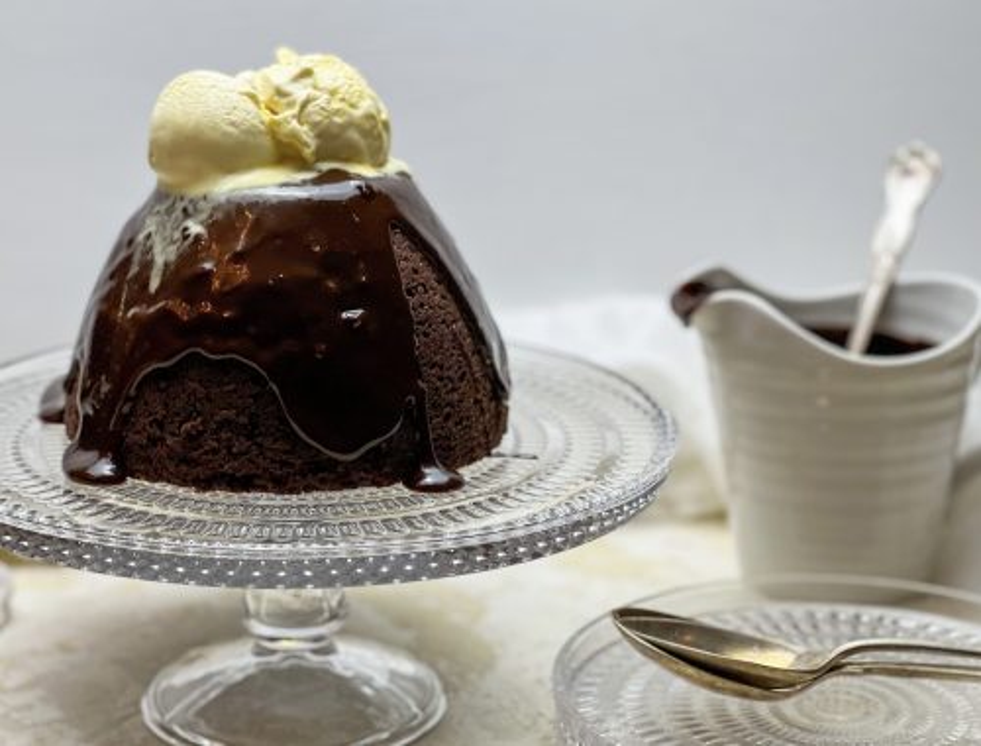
- Tell me how much more distant the surface at <391, 24> is than the chocolate pudding cake at pixel <281, 303>. Use a full sentence.
- From the camera, the surface at <391, 24> is more distant than the chocolate pudding cake at pixel <281, 303> by 0.283 m.
- Find which of the surface at <312, 417> and the surface at <905, 501> lies farther from the camera. Use a full sentence.
- Between the surface at <312, 417> and the surface at <905, 501>, the one lying at greater depth is the surface at <905, 501>.
- distance the chocolate pudding cake at pixel <281, 303> and the silver serving spoon at pixel <893, 232>
Use a full sentence.
- The distance separating the chocolate pudding cake at pixel <281, 303> and the silver serving spoon at pixel <893, 232> is roughly 0.305 m.
- Tell me the distance from the viewpoint to the silver serving spoon at pixel <893, 232>. Use a full sentence.
- The estimated depth of the silver serving spoon at pixel <893, 232> from the camera is 0.986 m.
- Let me check the distance from the surface at <876, 334> to the surface at <391, 24>. Use a full sentence.
- The surface at <876, 334> and the surface at <391, 24> are 0.258 m apart.
